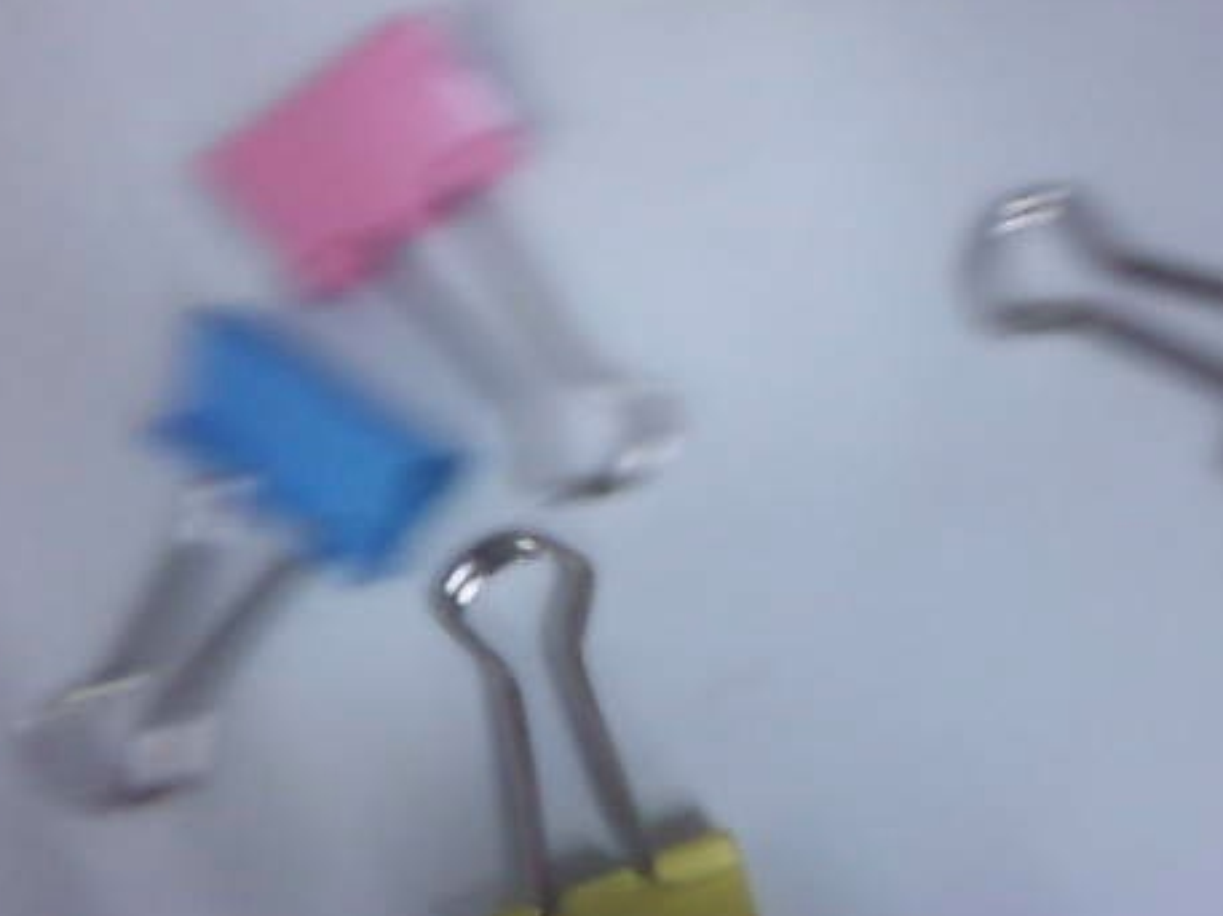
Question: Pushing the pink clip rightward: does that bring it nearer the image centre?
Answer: yes

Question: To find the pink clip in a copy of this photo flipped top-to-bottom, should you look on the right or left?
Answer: left

